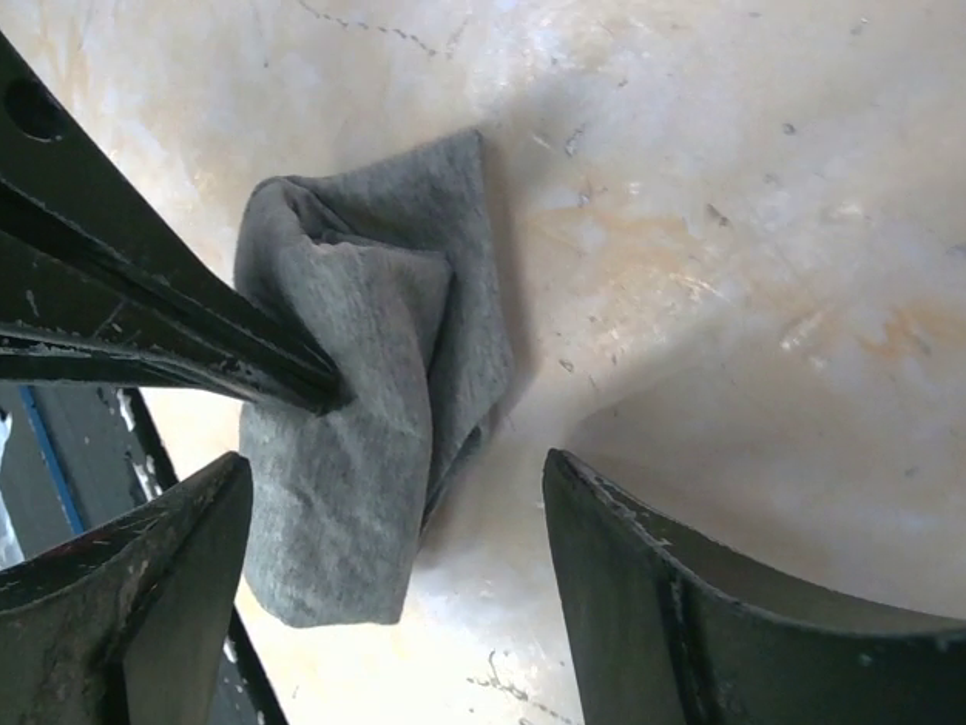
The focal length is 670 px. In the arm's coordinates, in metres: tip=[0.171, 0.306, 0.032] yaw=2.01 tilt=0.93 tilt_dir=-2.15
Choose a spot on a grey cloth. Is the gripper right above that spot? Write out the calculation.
Grey cloth: pixel (364, 258)
Where the gripper would land: (401, 466)
Gap right in the image: about 0.001 m
Gap up in the image: about 0.045 m
Image right, in the arm's axes = (cos(yaw), sin(yaw)) = (cos(2.01), sin(2.01)) = (-0.425, 0.905)
Image up, in the arm's axes = (-sin(yaw), cos(yaw)) = (-0.905, -0.425)
Move = gap right * image right + gap up * image up = 0.001 * (-0.425, 0.905) + 0.045 * (-0.905, -0.425) = (-0.041, -0.018) m
Goal = tip + move = (0.171, 0.306) + (-0.041, -0.018) = (0.130, 0.288) m
Distance to move = sqrt((-0.041)^2 + (-0.018)^2) = 0.045 m
Lined up (within 0.02 m)? 0.045 >= 0.02, so no
